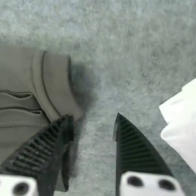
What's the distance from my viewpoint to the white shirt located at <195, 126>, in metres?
0.156 metres
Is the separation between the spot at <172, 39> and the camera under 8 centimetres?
No
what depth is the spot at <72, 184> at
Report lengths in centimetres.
19.0 centimetres
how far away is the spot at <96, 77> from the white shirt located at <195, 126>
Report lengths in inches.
3.5 inches
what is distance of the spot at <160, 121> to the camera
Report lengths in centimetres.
17.3 centimetres
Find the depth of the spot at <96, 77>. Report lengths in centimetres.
16.1 centimetres
